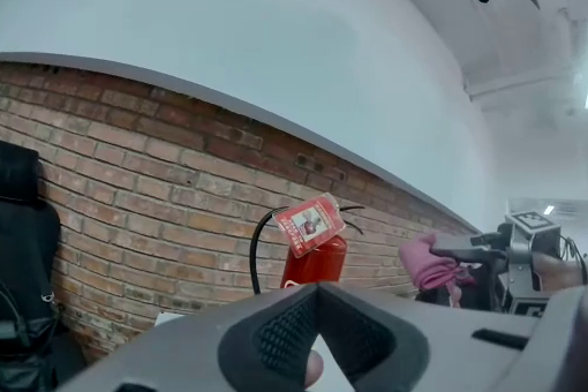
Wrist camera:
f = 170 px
Compared to 4 cm, is the paper tag wider?
Options: No | Yes
Yes
dist the paper tag at pixel (x=310, y=224) to the fire extinguisher at pixel (x=321, y=264)?
Options: 8.4 cm | 20.4 cm | 5.4 cm | 13.1 cm
8.4 cm
